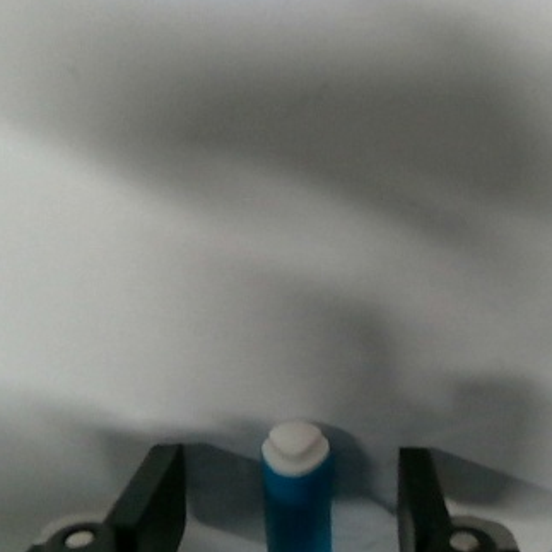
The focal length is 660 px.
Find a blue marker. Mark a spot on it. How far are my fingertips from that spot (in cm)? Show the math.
Where the fingertips would meet: pixel (295, 484), depth ≈ 16.4 cm
Blue marker: pixel (298, 551), depth ≈ 15.0 cm
Forward = object depth − fingertip depth = 15.0 − 16.4 = -1.4 cm
Right of the fingertips ≈ 0.1 cm
Down from the fingertips ≈ 1.0 cm
Distance = √(forward² + right² + down²) = √((-1.4)² + 0.1² + 1.0²) = 1.7 cm
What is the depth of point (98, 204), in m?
0.14
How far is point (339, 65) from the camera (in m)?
0.13
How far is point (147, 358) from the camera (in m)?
0.15
